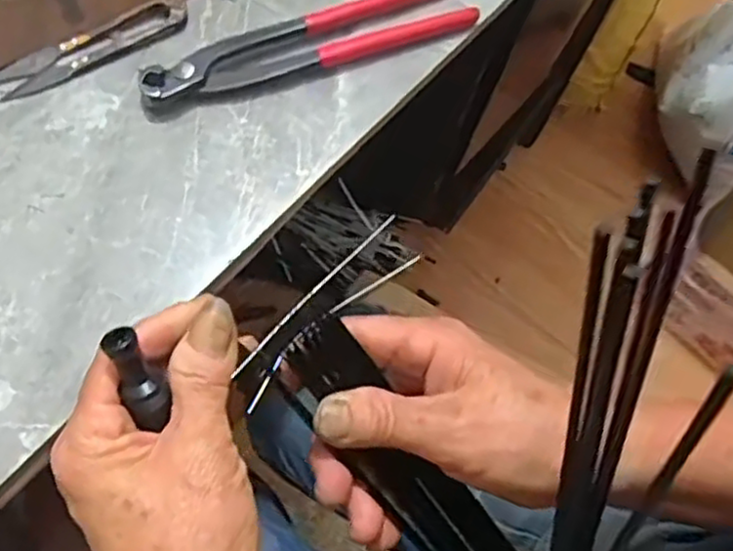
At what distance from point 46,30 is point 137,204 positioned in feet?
0.424

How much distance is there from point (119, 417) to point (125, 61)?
0.241m

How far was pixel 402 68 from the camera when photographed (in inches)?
16.46

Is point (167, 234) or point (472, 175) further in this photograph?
point (472, 175)

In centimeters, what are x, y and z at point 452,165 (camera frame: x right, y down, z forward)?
(11.8, -15.6, 103.1)

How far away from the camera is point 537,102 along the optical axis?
1052 mm

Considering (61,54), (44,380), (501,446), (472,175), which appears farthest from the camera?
(472,175)

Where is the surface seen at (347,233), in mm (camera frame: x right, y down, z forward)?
(-34, -69, 1181)

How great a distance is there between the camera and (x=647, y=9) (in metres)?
1.149

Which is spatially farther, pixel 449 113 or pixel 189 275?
pixel 449 113

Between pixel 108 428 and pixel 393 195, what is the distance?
2.909ft

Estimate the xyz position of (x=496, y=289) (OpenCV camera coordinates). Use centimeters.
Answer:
(21.8, 2.4, 126.5)

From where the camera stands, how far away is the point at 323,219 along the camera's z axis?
1191 millimetres

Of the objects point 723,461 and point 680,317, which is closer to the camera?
point 723,461

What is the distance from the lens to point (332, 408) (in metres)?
0.292

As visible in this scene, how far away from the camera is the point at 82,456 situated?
23.3 centimetres

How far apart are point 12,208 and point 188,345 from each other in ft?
0.531

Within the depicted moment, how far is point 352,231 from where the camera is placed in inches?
46.43

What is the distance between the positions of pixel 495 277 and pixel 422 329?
0.989m

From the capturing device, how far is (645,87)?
1577mm

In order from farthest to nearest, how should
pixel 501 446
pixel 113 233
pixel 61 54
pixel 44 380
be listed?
pixel 61 54
pixel 113 233
pixel 44 380
pixel 501 446

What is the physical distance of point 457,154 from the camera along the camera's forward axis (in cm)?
101.6

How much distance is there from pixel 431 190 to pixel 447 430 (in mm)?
827
